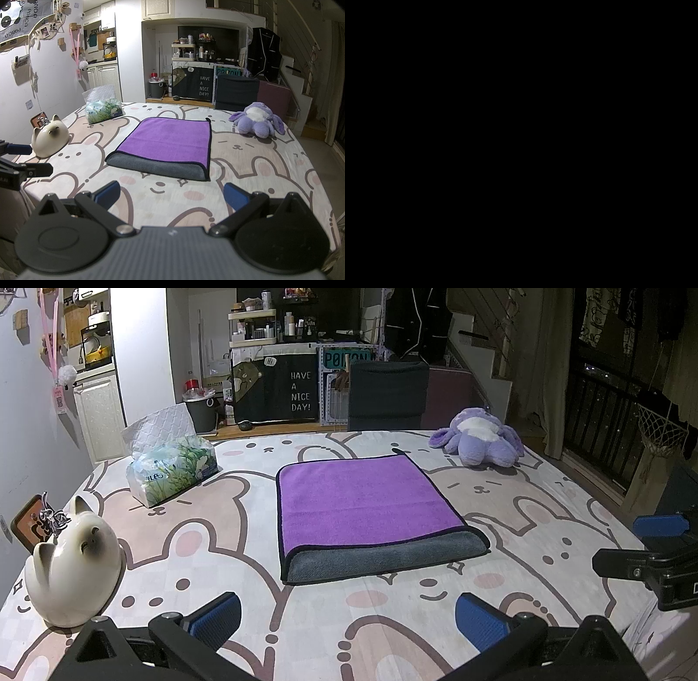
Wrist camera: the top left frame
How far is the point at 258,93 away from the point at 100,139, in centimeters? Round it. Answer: 181 cm.
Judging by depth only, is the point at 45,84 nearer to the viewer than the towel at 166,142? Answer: Nope.
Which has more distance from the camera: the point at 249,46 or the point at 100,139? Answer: The point at 249,46.
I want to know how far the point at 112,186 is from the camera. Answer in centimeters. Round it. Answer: 12 cm.
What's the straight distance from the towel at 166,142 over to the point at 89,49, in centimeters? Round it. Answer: 329 cm.
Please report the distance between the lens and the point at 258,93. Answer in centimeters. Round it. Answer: 165 cm.
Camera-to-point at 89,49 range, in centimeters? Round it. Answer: 254 cm.
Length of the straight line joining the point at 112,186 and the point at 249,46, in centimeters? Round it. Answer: 219 cm.
